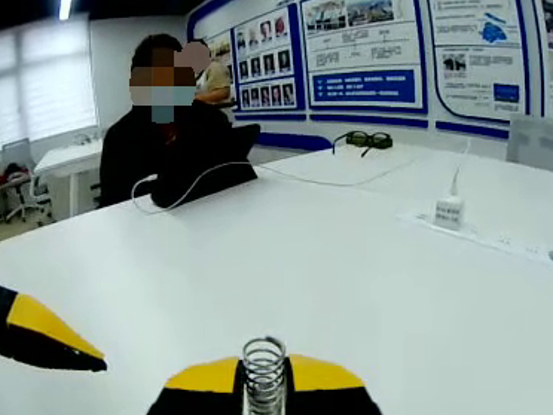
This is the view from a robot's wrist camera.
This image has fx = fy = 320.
- What depth would a depth sensor at the camera report for the small metal coil spring at (x=262, y=378)? (in centimeters)
- 10.1 centimeters
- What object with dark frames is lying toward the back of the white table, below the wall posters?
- A pair of glasses
- How much distance separates the camera from pixel (x=277, y=200)? (in centimeters)
- 53.6 centimeters
- Depth comparison between pixel (x=320, y=5) and pixel (x=406, y=21): which is farther?
- Pixel (x=320, y=5)
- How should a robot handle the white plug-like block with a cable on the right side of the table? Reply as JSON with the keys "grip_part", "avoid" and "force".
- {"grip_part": "the sides of the white block", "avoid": "pulling on the cable", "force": "gentle"}
- From the camera's point of view, which is nearer: pixel (x=137, y=388) or pixel (x=6, y=176)?
- Pixel (x=137, y=388)
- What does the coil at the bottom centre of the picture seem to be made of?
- Shiny metal
